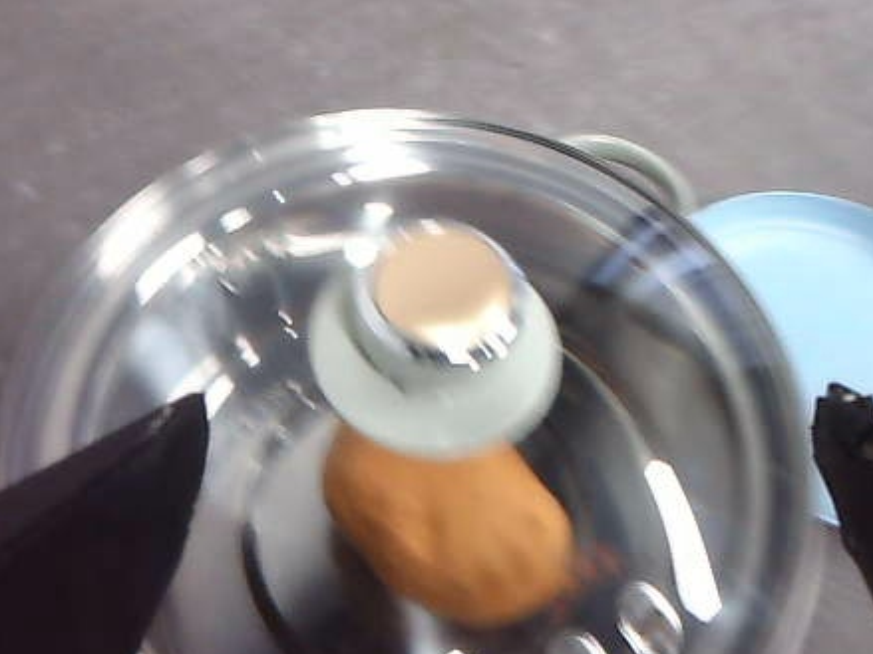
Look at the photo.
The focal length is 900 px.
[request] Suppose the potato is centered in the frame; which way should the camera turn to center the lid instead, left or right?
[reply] left
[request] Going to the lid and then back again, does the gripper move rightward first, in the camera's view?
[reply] no
